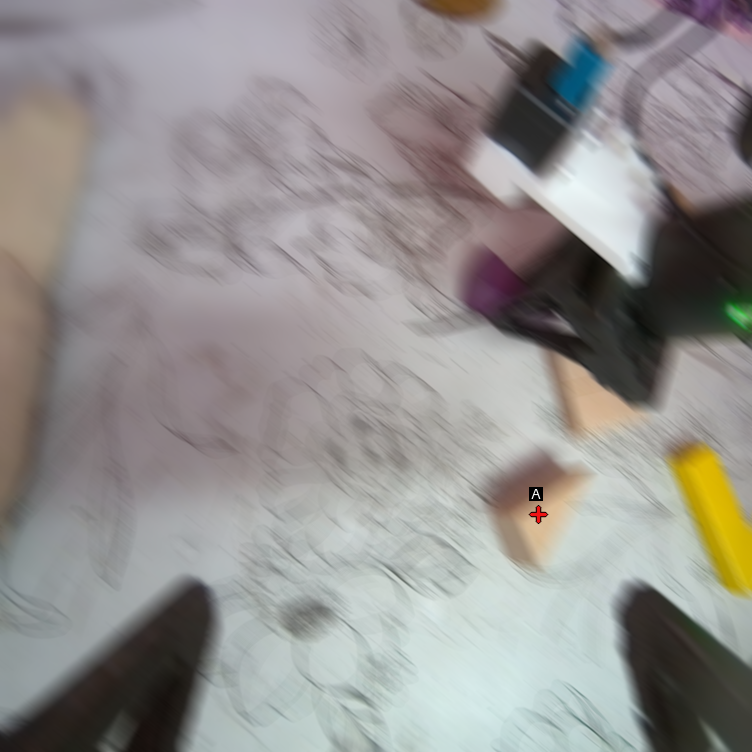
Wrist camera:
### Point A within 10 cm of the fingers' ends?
no

